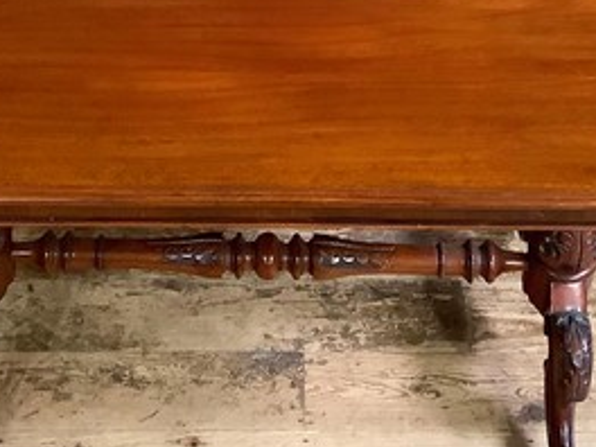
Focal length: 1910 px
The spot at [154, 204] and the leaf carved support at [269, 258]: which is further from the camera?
The leaf carved support at [269, 258]

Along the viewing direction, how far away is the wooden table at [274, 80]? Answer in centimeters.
About 199.6 centimeters

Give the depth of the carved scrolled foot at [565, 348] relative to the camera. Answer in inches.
About 89.2 inches

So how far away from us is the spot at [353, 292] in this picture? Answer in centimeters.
About 253.9 centimeters

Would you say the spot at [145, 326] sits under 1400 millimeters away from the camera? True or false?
False

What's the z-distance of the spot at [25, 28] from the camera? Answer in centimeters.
About 205.0 centimeters

